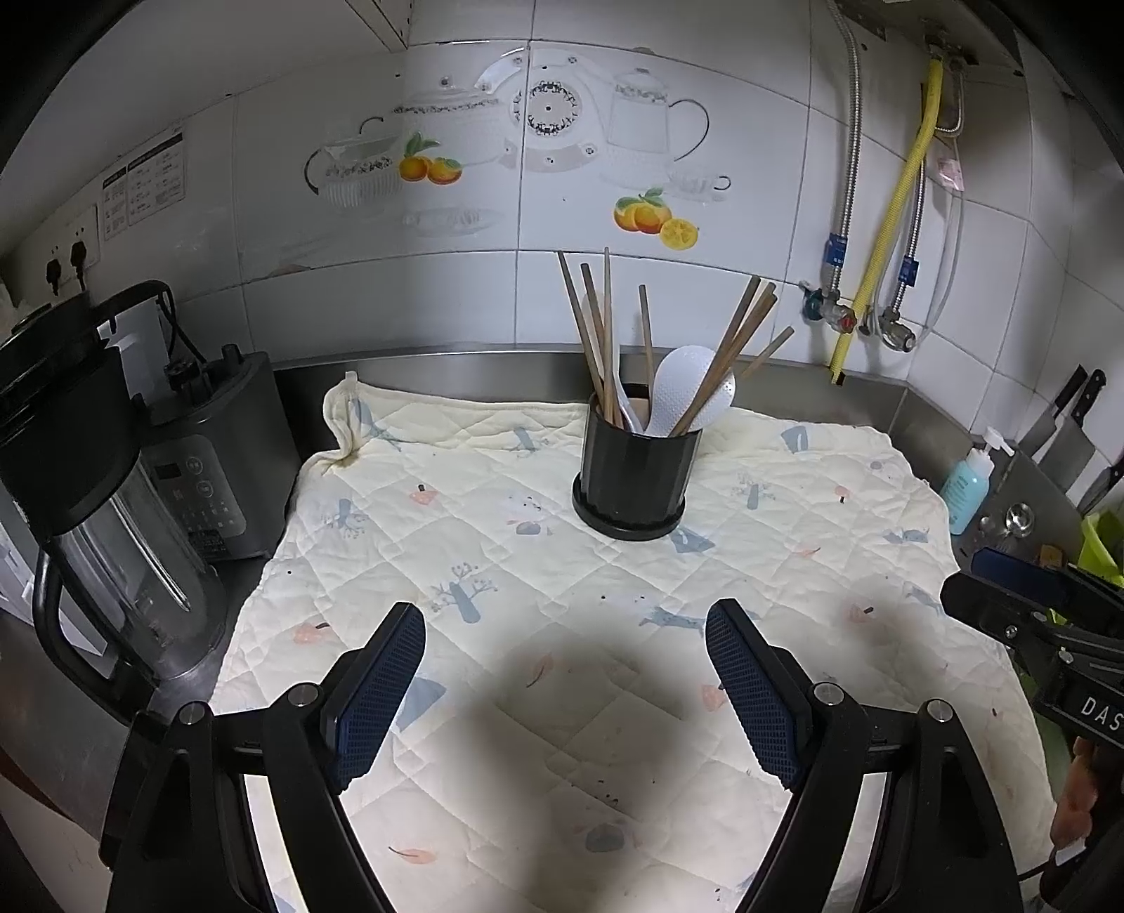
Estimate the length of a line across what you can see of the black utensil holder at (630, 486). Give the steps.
True size ≈ 9.6 cm
Edges: (581, 463), (686, 485)
Size in the image = √((686 − 581)² + (485 − 463)²) = 107 px
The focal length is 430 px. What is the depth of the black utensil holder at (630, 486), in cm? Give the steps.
Distance = focal length × true size / size in the image = 430 × 9.6 / 107 = 38.6 cm
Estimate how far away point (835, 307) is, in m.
0.419
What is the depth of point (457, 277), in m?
0.414
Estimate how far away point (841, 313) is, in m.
0.409
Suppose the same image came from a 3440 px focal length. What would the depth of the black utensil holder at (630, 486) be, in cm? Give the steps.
Distance = focal length × true size / size in the image = 3440 × 9.6 / 107 = 308.6 cm
